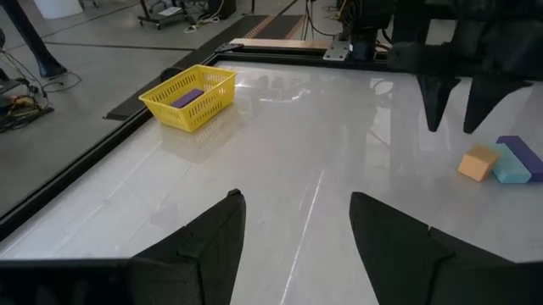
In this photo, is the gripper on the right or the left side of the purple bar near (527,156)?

left

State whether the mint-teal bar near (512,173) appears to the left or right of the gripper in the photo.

right

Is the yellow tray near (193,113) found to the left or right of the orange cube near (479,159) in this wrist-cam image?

left

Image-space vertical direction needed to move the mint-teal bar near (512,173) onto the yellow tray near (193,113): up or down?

up

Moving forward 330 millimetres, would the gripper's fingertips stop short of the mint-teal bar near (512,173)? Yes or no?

No.

